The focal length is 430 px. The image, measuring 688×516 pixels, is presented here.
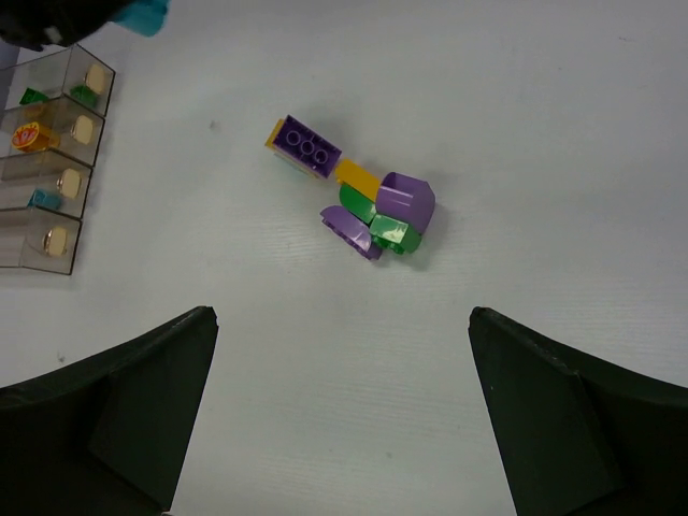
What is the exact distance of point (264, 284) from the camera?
44.0 cm

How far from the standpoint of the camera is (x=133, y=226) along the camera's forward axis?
0.539 meters

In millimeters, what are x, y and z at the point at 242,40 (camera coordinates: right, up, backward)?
(-125, 277, -539)

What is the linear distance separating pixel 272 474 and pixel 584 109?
1.396 ft

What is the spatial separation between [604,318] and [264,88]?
424 millimetres

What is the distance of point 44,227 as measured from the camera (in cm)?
53.3

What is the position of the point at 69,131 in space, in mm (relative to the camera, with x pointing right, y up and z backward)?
(-366, 168, -565)

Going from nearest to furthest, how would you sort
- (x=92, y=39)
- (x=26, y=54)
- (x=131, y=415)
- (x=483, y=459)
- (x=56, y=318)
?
(x=131, y=415), (x=483, y=459), (x=56, y=318), (x=92, y=39), (x=26, y=54)

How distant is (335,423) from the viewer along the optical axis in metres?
0.377

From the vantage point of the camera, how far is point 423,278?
376mm

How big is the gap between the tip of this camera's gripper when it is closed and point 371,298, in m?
0.245

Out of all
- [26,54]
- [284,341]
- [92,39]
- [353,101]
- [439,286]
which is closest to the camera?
[439,286]

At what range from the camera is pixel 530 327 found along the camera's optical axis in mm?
334

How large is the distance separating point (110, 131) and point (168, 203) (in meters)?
0.182

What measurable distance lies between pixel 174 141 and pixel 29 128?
268mm

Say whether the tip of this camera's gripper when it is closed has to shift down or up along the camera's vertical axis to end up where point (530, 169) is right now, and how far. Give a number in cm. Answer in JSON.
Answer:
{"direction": "up", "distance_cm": 9.5}

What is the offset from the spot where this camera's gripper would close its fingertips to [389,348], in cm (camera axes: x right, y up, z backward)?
(4.4, -6.1, -22.5)

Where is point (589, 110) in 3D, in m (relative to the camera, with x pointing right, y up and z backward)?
(0.210, 0.123, -0.353)

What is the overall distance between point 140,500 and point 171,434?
0.019 m

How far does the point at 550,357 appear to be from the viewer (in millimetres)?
94

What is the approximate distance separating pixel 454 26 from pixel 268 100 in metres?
0.218

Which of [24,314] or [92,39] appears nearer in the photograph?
[24,314]

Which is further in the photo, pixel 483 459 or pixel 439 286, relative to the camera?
pixel 439 286

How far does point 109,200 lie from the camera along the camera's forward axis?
22.41 inches

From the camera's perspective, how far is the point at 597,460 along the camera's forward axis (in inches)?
2.87

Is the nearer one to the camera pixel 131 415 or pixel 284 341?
pixel 131 415

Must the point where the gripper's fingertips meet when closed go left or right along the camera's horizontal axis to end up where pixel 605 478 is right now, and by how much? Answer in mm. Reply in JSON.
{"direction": "right", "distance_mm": 45}
